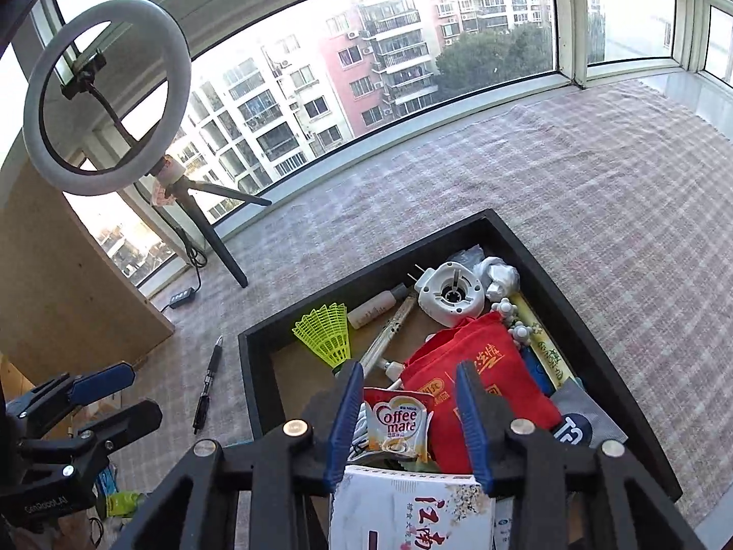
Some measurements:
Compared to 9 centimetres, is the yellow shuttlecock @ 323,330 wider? No.
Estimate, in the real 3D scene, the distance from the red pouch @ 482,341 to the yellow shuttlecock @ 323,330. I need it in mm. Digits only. 159
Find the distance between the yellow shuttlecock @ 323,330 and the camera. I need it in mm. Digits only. 310
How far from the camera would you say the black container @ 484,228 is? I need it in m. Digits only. 0.335
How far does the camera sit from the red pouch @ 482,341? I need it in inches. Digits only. 9.5
